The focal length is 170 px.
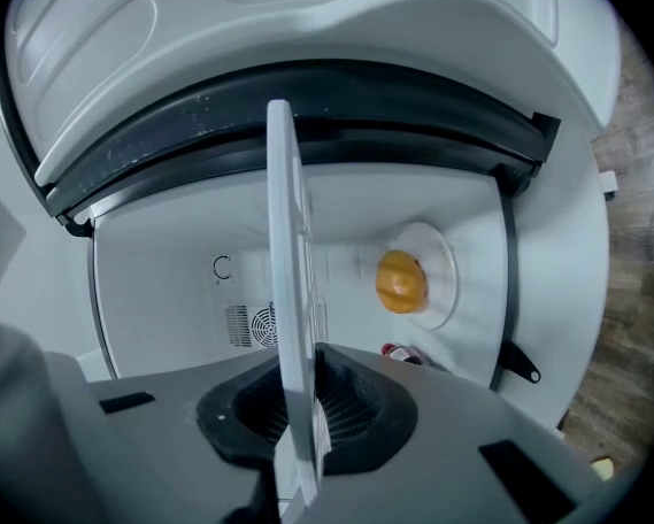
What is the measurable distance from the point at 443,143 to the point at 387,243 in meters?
0.239

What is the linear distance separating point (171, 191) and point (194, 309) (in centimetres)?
24.7

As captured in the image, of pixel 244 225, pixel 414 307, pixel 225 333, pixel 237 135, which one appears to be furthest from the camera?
pixel 225 333

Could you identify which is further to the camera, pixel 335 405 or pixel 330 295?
pixel 330 295

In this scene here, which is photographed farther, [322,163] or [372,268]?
[372,268]

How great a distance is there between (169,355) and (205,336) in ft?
0.313

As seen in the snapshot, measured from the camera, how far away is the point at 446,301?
0.183 meters

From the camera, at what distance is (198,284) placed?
0.902ft

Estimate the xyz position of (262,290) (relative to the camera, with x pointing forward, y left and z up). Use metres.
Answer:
(0.310, 0.121, -0.054)

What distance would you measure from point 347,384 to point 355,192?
13.2cm

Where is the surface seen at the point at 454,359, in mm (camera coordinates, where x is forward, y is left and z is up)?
(168, -153, -115)

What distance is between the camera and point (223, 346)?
0.998 feet

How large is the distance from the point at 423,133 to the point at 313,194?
92mm

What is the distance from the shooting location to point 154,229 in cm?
13.6

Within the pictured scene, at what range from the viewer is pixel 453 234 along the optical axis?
0.171 m

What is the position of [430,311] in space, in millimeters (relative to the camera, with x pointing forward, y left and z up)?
(209, -137, -66)

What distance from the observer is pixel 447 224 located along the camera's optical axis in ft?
0.581

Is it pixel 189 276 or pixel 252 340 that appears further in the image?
pixel 252 340

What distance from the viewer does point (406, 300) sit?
0.210 meters

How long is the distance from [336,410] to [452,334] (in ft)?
0.564

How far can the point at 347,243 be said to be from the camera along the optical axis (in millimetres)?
312

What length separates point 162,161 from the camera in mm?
60

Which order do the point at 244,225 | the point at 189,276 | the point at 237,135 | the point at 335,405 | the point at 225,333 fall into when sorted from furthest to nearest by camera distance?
the point at 225,333 → the point at 189,276 → the point at 244,225 → the point at 335,405 → the point at 237,135
